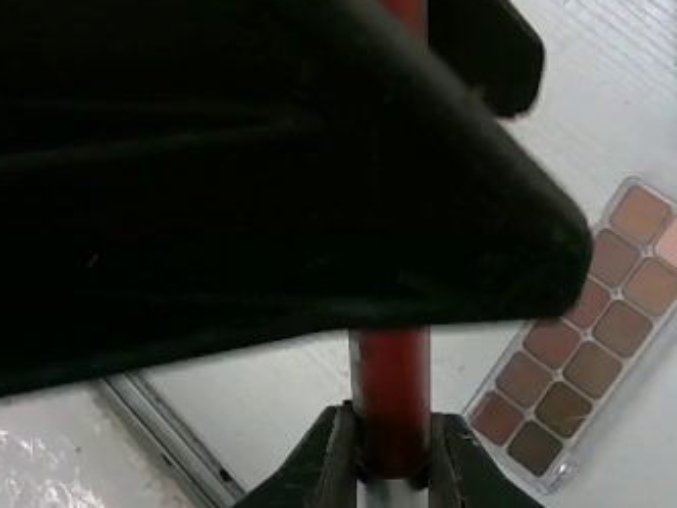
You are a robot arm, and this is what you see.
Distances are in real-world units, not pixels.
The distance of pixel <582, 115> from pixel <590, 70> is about 19 millimetres.
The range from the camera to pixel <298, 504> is 94 millimetres.
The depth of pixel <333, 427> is 129 millimetres.
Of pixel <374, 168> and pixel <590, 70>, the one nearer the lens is pixel <374, 168>.
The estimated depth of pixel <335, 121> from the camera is 74 millimetres.
